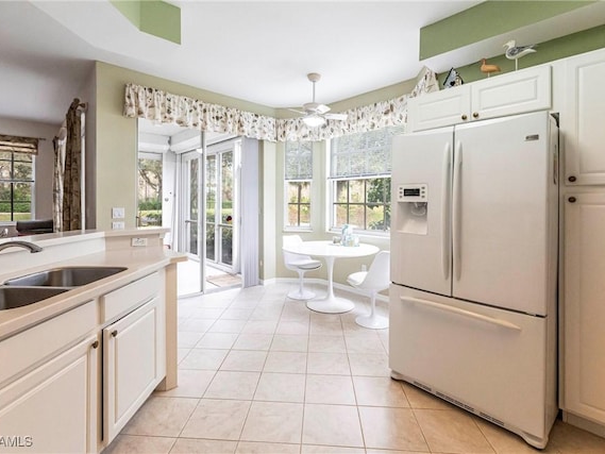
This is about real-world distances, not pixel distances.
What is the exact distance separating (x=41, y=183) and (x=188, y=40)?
16.2ft

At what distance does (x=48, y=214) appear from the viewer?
5.90 metres

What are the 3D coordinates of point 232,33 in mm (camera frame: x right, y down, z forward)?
(-602, -1662, 2692)

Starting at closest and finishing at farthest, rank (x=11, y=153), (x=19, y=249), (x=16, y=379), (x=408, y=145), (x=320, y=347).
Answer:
1. (x=16, y=379)
2. (x=19, y=249)
3. (x=408, y=145)
4. (x=320, y=347)
5. (x=11, y=153)

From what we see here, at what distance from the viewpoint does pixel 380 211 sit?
4.21 metres

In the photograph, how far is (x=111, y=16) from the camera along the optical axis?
7.24ft

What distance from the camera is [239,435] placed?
68.2 inches

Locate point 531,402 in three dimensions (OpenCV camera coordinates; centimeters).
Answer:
(120, 92, 166)

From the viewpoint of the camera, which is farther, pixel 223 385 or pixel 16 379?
pixel 223 385

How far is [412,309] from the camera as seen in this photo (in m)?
2.15

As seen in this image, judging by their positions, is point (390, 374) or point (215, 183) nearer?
point (390, 374)

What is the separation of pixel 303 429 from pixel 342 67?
129 inches

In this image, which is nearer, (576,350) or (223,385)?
(576,350)

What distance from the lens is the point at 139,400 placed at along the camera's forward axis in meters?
1.74

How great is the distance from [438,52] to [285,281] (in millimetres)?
3573

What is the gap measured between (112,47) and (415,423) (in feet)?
11.7

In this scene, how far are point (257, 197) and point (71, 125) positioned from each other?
2.40m

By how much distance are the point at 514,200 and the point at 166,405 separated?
2.39 metres

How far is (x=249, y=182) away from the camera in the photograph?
4636 mm

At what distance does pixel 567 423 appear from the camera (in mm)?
1883

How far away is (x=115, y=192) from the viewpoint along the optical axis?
3261mm

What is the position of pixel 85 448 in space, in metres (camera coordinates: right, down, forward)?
(-0.92, 0.94, 1.33)

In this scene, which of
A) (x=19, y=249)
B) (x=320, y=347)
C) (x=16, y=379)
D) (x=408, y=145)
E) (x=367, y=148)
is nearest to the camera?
(x=16, y=379)
